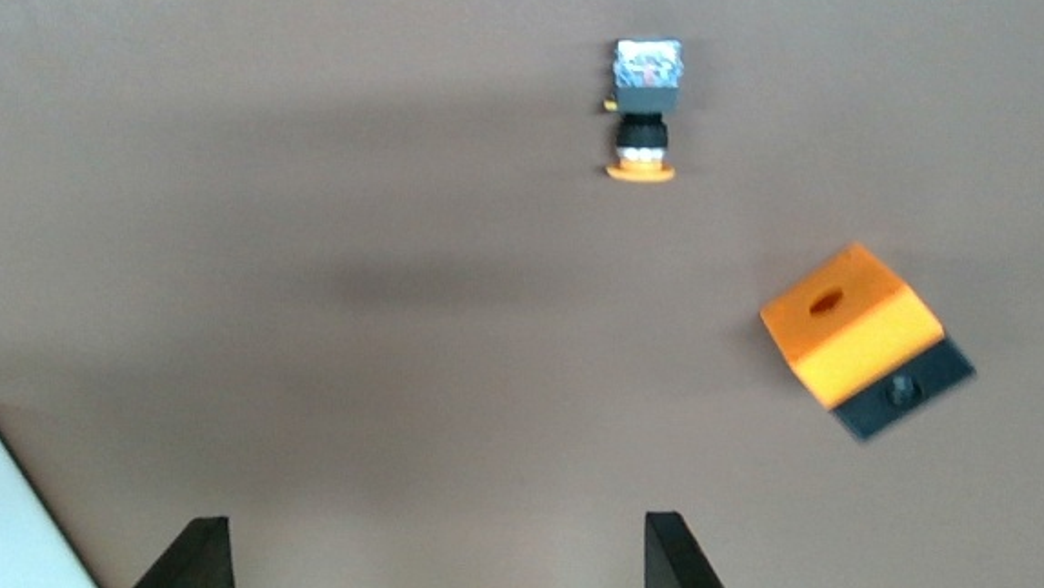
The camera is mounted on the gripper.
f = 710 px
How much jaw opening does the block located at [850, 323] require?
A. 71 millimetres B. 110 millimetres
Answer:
A. 71 millimetres
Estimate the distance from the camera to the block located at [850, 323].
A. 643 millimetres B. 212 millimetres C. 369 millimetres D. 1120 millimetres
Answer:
C. 369 millimetres
